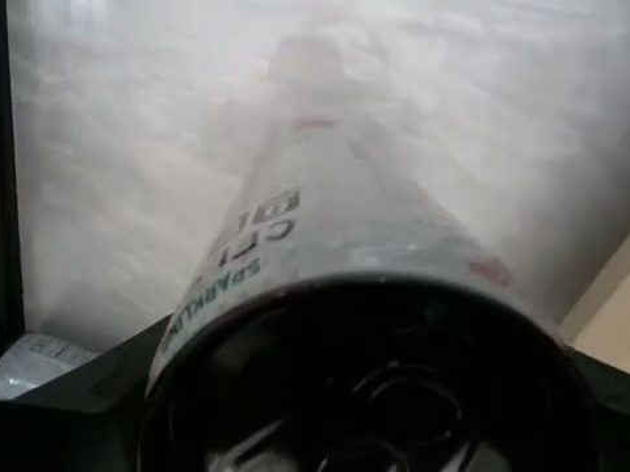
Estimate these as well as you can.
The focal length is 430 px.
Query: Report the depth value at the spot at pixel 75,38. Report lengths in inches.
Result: 6.7 in.
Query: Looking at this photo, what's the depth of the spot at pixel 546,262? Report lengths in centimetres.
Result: 21.7 cm.
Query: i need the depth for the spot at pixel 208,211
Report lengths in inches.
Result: 7.9 in.
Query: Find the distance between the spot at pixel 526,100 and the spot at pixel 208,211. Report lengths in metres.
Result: 0.150 m.
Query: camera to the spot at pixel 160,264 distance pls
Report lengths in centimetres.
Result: 20.9 cm.
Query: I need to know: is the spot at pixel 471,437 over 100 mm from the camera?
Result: Nope.
